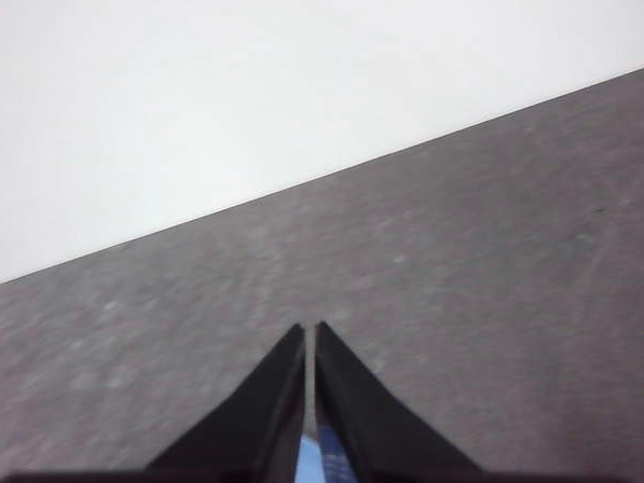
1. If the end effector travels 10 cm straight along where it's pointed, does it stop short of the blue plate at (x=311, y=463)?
yes
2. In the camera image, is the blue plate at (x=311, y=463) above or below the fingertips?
below
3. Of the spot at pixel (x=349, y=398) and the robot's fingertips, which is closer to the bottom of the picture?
the spot at pixel (x=349, y=398)
